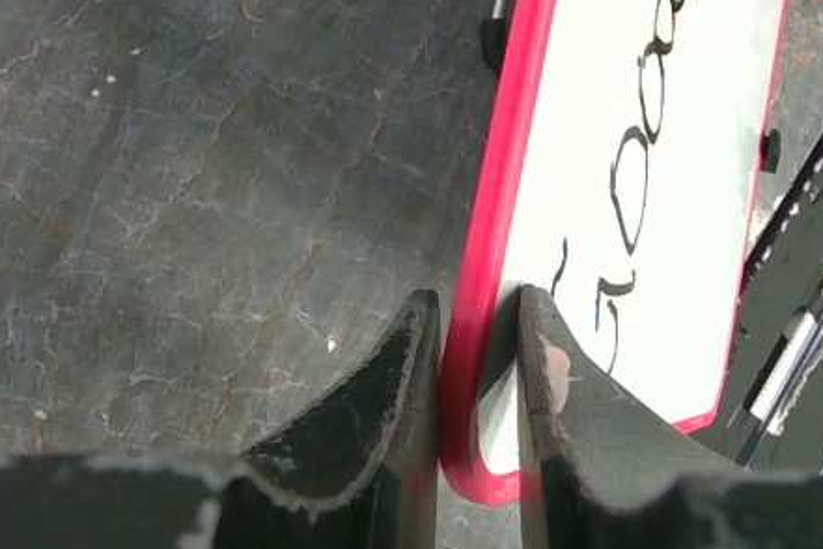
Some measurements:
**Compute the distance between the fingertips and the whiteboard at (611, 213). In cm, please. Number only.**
5.0

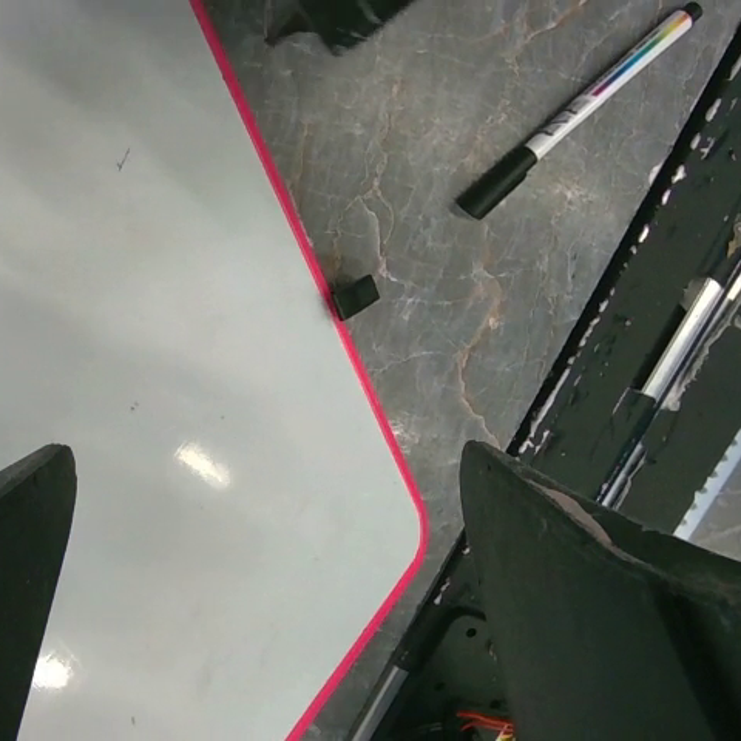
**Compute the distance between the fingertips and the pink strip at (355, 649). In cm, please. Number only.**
28.1

